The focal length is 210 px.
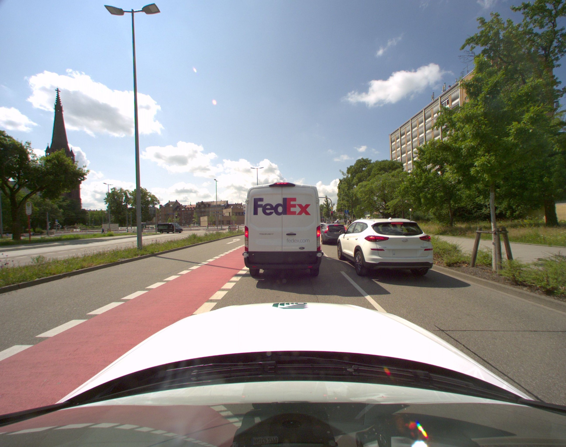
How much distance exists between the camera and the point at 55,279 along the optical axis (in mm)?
5872

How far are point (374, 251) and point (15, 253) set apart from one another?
2207cm

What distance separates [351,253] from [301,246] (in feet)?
8.21

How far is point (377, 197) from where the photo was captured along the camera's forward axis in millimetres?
30060

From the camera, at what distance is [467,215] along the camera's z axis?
2610cm

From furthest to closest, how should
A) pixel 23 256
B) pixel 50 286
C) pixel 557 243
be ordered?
pixel 23 256
pixel 557 243
pixel 50 286

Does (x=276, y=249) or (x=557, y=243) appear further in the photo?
(x=557, y=243)

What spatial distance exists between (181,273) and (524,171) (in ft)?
63.8

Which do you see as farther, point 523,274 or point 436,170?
point 436,170

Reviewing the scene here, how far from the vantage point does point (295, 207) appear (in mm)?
5327

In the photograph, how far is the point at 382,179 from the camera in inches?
1167

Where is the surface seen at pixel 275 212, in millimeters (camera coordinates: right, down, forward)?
(-291, -233, 5334)

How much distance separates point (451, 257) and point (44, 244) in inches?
1087

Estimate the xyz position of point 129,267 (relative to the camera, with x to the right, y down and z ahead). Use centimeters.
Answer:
(-563, 158, 756)

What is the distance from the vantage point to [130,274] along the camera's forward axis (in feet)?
21.1

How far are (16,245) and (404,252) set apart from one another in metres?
28.0

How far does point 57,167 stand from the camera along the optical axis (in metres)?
23.1

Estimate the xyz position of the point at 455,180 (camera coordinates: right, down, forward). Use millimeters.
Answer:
(4925, -1192, 6173)

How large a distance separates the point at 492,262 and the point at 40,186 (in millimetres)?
36162

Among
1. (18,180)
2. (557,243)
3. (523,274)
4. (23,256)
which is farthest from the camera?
(18,180)

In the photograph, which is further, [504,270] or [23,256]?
[23,256]

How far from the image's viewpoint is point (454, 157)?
600 cm

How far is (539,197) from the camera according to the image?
511 inches
